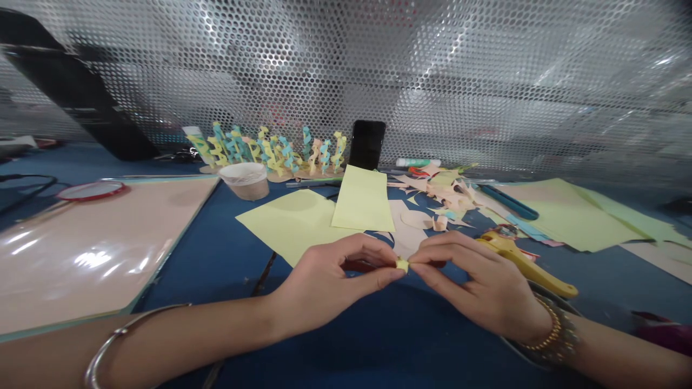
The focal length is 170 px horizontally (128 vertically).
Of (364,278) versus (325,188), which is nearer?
(364,278)

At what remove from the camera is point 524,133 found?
1.411 ft

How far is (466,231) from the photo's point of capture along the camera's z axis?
29.4 centimetres

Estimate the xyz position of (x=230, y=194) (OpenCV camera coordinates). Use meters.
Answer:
(-0.237, 0.002, 0.340)

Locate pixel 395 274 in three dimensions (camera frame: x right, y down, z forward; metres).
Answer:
(0.041, 0.094, 0.150)

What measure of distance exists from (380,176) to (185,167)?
49.1 cm

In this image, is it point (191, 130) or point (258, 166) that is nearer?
point (258, 166)

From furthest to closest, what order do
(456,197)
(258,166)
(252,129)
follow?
(252,129) → (456,197) → (258,166)

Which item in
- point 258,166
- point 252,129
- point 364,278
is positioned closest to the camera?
point 364,278

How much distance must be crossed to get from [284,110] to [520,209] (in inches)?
22.76

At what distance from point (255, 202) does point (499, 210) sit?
491 mm

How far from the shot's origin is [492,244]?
0.811 feet

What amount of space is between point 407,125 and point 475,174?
0.288 m

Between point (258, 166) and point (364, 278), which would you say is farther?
point (258, 166)

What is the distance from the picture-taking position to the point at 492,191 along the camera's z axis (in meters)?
0.403

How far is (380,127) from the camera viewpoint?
39.8 centimetres

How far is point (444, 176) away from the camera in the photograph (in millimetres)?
422

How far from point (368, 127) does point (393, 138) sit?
2.95 inches

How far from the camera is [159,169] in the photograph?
1.397 feet

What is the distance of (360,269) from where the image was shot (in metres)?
0.184

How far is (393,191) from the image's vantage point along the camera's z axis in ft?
1.289

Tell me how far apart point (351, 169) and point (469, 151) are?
33.4cm

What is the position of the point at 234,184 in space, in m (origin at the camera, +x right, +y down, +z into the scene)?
(-0.189, -0.022, 0.281)
